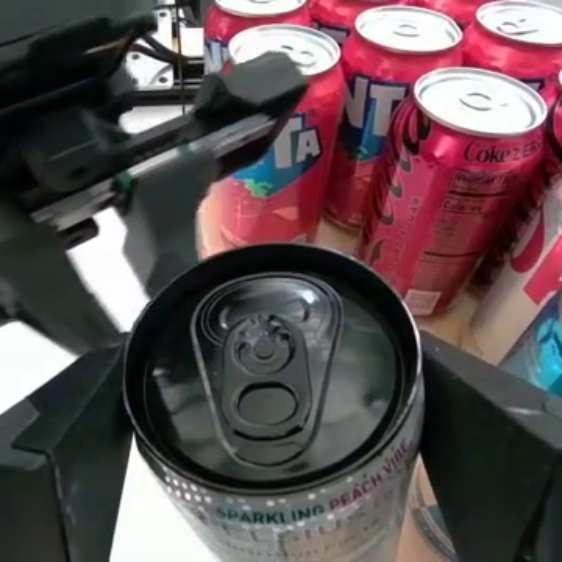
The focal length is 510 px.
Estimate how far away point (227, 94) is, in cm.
16.8
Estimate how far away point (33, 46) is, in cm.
10.3
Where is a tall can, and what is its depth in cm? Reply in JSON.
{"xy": [464, 145], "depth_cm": 20.4}
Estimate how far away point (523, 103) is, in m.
0.214
